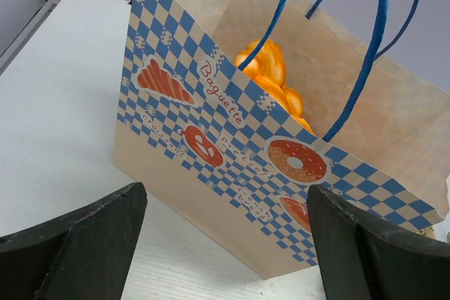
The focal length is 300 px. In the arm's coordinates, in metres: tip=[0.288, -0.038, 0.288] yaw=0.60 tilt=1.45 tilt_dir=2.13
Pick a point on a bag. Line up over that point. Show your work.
Bag: pixel (212, 145)
Where the gripper would land: (151, 279)
Error right in the image ≈ 0.017 m
Error up in the image ≈ 0.091 m
Image right, in the arm's axes = (cos(yaw), sin(yaw)) = (cos(0.60), sin(0.60)) = (0.825, 0.565)
Image up, in the arm's axes = (-sin(yaw), cos(yaw)) = (-0.565, 0.825)
Move = error right × image right + error up × image up = 0.017 × (0.825, 0.565) + 0.091 × (-0.565, 0.825) = (-0.037, 0.085) m
Target = tip + move = (0.288, -0.038) + (-0.037, 0.085) = (0.251, 0.047) m
Length of the move = √((-0.037)² + 0.085²) = 0.093 m
Lined up already (within 0.02 m)? 0.093 ≥ 0.02, so no
